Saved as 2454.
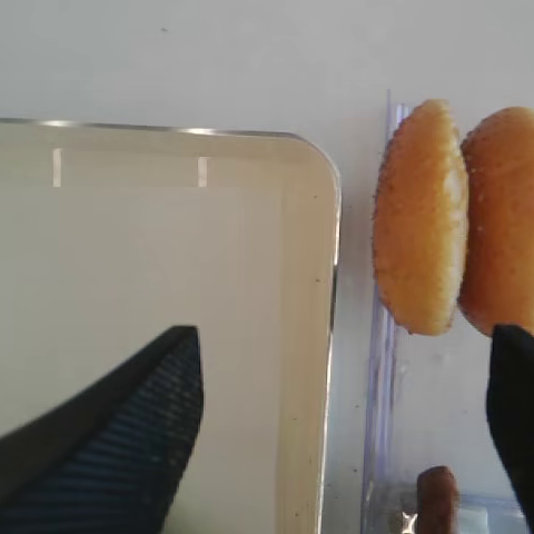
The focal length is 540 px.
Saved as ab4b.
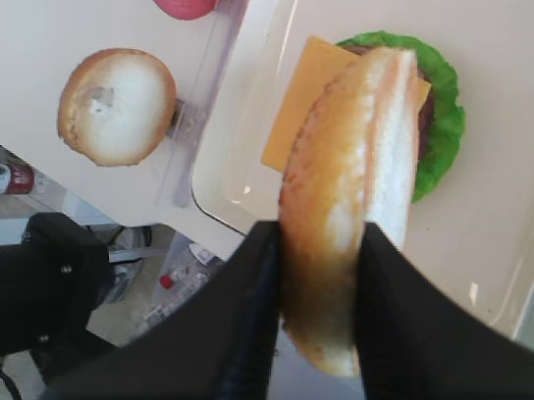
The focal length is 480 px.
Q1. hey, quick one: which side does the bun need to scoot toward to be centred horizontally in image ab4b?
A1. right

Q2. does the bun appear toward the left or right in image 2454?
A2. right

